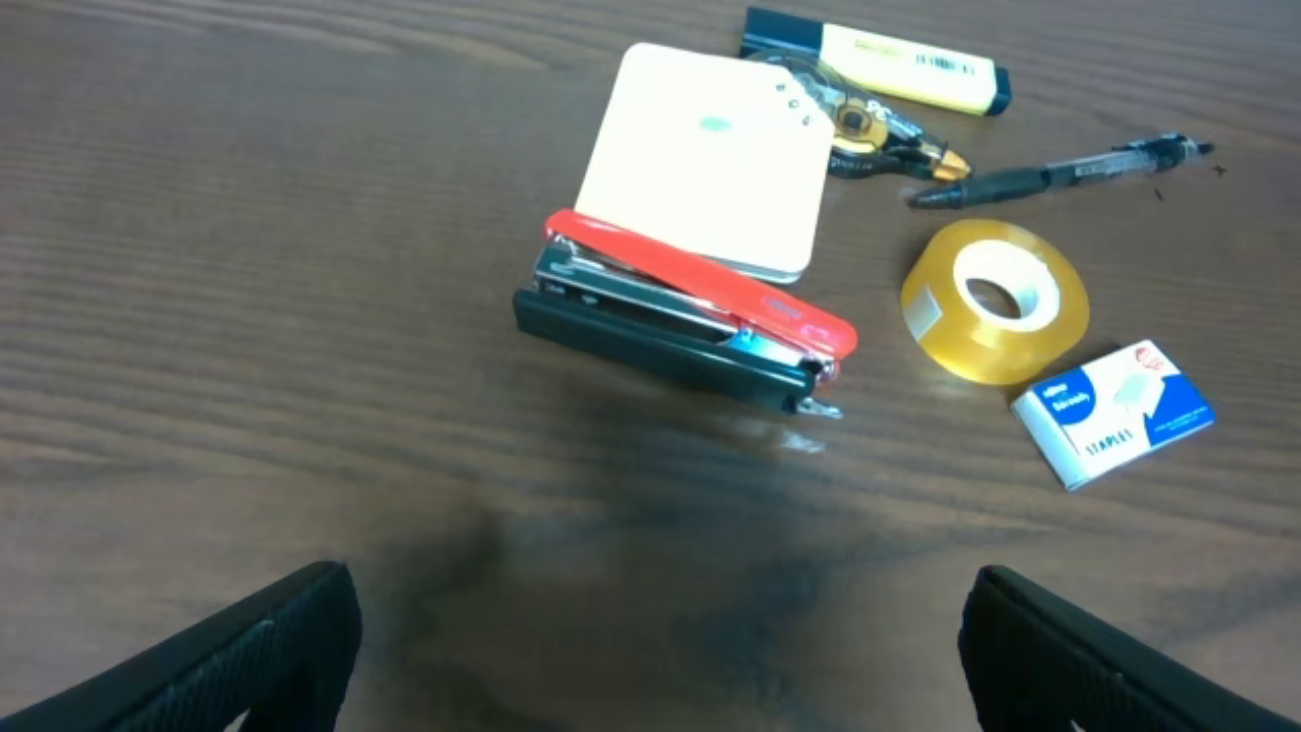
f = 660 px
Need the stapler's length. Round it. Reply in plain English.

I'd guess 10 cm.

gripper aperture needed for the stapler? Round it. Reply in plain English.

It's about 4 cm across.

Looking at the tape roll at <997, 348>, how wide is it? Round it. Reply in plain English.

About 5 cm across.

need width of the small blue-and-white box
Round it. Reply in plain English.

I'd estimate 3 cm.

